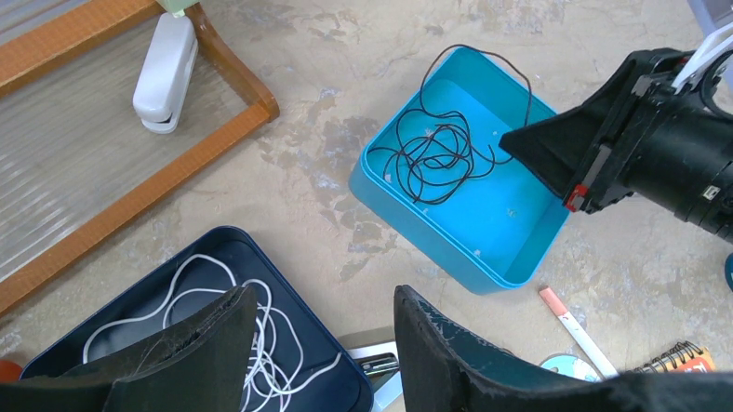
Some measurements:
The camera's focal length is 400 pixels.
The forward offset of the dark blue tray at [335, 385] from the gripper's fingertips along the approach axis is 4.8 centimetres.
The lateral correction needed for the white stapler is to the left.
The distance from the camera to the white stapler is 33.5 centimetres.
